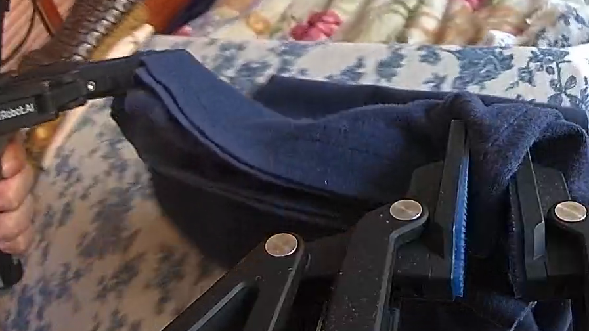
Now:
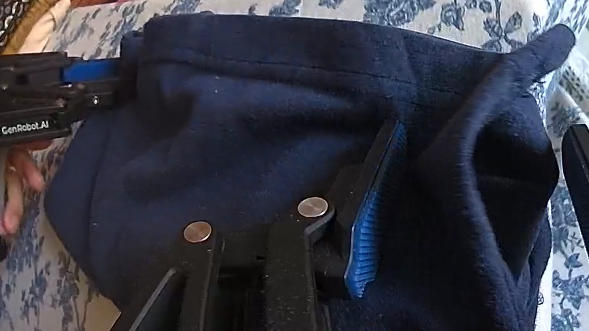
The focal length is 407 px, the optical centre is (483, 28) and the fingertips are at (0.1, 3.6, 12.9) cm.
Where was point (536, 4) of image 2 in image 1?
[585, 70]
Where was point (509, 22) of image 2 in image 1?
[567, 82]
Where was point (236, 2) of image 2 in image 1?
[344, 54]
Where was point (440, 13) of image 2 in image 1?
[517, 74]
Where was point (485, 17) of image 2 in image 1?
[550, 78]
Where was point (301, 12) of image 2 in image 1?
[406, 66]
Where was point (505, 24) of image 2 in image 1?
[565, 83]
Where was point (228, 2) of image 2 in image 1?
[337, 54]
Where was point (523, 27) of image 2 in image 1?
[577, 85]
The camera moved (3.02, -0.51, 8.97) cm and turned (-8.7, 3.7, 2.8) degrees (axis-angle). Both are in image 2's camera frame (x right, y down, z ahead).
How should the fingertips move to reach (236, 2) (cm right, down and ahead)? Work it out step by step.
Same point in image 1: (344, 54)
Lens distortion: too large to triangulate
Depth by eye ≈ 25.0 cm
Right of the camera ≈ -17.5 cm
Down from the camera ≈ -1.8 cm
Offset = (right, down, depth) - fingertips = (-17.5, -1.8, 25.0) - (0.1, 3.6, 12.9) = (-17.6, -5.4, 12.1) cm
Between the fingers? no
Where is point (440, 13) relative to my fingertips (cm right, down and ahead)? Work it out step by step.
Same point in image 1: (517, 74)
Lens distortion: small
Without the rotation = (517, 74) rotated by (8.7, -3.7, -2.8) degrees = (491, 11)
Shift in x = 491 - 440 = 51 px
Pixels from centre = 491 - 483 = 8 px
Depth = (focal length * move right - pixels from centre * move ahead) / shift = (407 * 3.02 - 8 * 8.97) / 51 = (1229.14 - 71.76) / 51 = 1157.38 / 51 = 22.7 cm
Right of the camera = (x - centre x) * depth / focal length = (440 - 483) * 22.7 / 407 = -2.4 cm
Down from the camera = (y - centre y) * depth / focal length = (13 - 28) * 22.7 / 407 = -0.8 cm
Offset = (right, down, depth) - fingertips = (-2.4, -0.8, 22.7) - (0.1, 3.6, 12.9) = (-2.5, -4.4, 9.8) cm
Between the fingers? no
